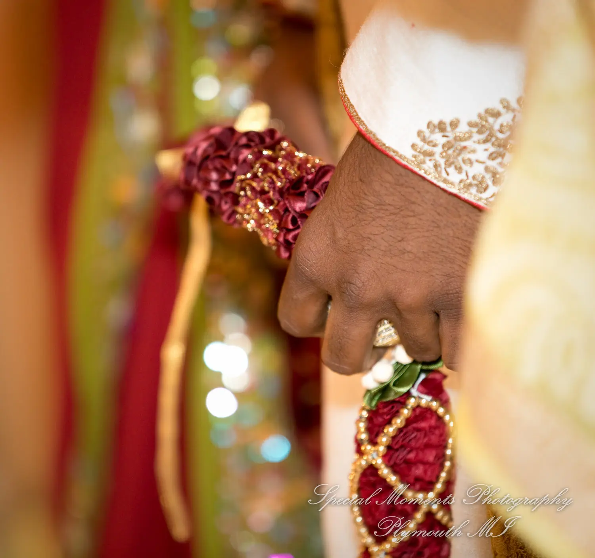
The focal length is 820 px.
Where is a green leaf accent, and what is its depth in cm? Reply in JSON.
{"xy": [398, 382], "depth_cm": 41.0}
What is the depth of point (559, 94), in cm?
30.0
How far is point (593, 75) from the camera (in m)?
0.298
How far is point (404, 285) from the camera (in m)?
0.361
